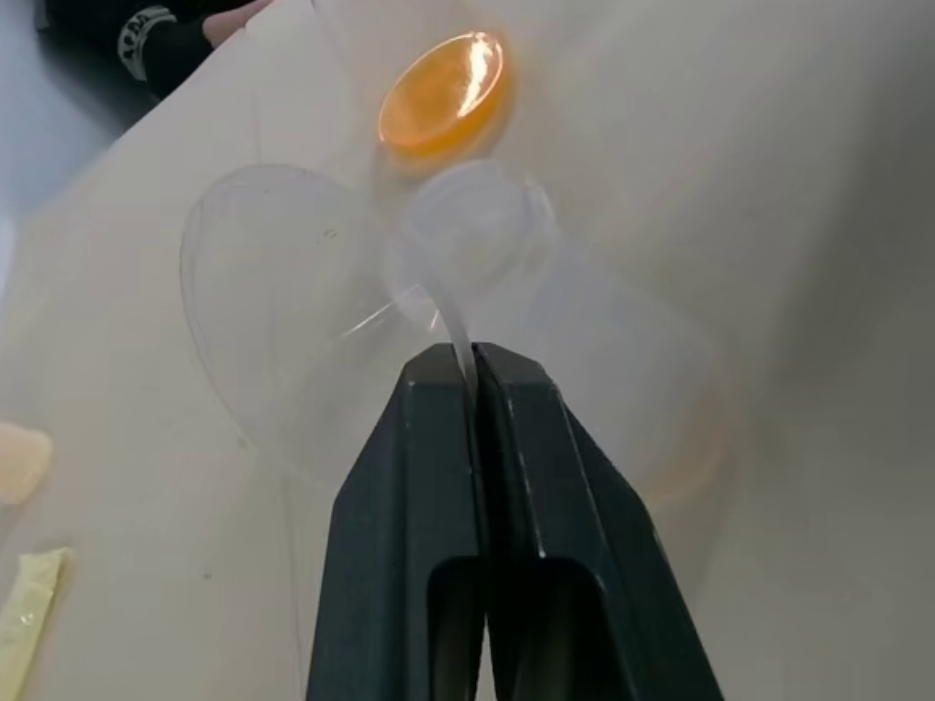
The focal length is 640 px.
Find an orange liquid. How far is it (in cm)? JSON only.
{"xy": [448, 96], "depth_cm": 35.6}
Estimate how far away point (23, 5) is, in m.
0.959
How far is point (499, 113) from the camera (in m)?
0.342
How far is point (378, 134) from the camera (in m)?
0.384
